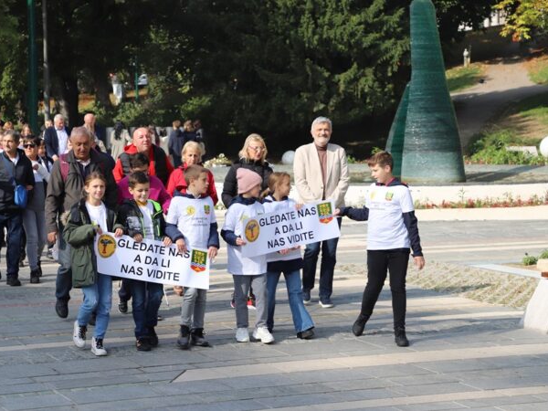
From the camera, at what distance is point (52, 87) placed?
152 feet

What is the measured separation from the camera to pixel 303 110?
40035 millimetres

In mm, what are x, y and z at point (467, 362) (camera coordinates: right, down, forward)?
(1476, 1197, 9093)

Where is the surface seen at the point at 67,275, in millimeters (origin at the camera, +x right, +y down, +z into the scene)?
(-1893, 639, 10802)

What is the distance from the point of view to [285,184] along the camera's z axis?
10.2 metres

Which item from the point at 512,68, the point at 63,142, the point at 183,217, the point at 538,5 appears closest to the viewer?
the point at 183,217

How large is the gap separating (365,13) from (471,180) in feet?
52.0

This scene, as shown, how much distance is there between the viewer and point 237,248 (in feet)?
32.3

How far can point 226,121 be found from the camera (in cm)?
4281

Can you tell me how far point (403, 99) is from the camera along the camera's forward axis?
1045 inches

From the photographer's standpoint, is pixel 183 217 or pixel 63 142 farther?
pixel 63 142

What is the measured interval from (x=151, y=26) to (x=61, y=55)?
14.7ft

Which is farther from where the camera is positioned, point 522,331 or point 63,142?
point 63,142

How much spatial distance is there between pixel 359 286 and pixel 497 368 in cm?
442

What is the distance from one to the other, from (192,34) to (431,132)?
63.3 feet

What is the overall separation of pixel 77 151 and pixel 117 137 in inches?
711

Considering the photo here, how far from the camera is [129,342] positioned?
391 inches

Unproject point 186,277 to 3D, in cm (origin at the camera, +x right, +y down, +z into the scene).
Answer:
(-71, 58, 957)

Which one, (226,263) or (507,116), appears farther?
(507,116)

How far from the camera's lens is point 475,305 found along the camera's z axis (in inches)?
466

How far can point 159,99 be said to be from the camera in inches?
1874

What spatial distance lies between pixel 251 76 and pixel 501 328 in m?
31.9

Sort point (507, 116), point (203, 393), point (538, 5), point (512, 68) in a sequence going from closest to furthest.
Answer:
point (203, 393) → point (538, 5) → point (507, 116) → point (512, 68)
